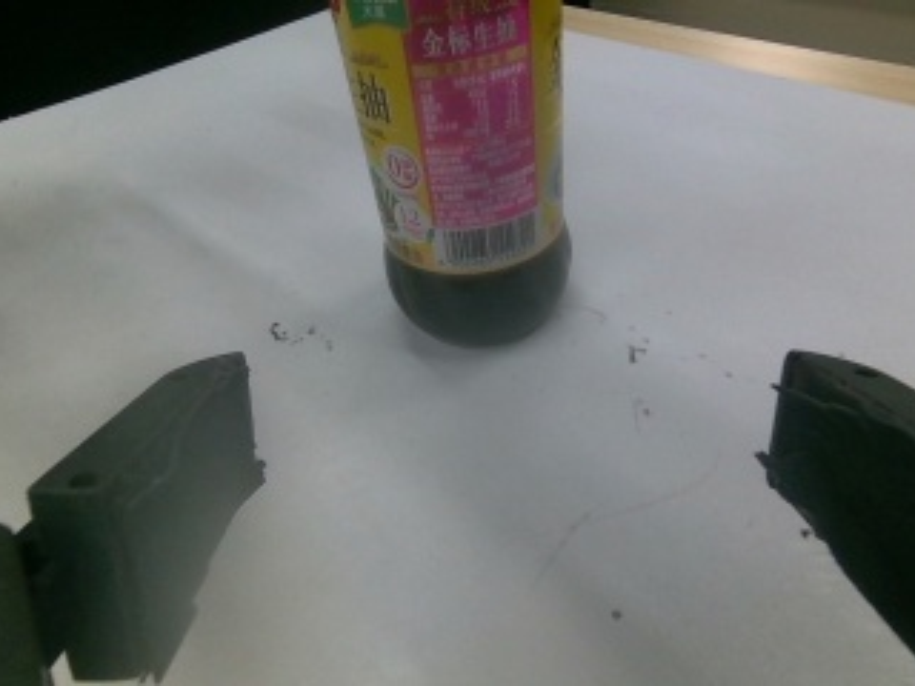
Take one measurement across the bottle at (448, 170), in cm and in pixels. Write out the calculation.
Actual size ≈ 5.5 cm
Opposite edges: (372, 174), (560, 165)
Size in pixels = √((560 - 372)² + (174 - 165)²) = 188 px
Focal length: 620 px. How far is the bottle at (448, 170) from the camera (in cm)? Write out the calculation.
Depth = focal length · actual size / size in pixels = 620 · 5.5 / 188 = 18.1 cm
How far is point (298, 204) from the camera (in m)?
0.308
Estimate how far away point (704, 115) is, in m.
0.322
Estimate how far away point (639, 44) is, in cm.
43.9
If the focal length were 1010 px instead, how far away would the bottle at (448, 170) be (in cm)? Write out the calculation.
Depth = focal length · actual size / size in pixels = 1010 · 5.5 / 188 = 29.5 cm
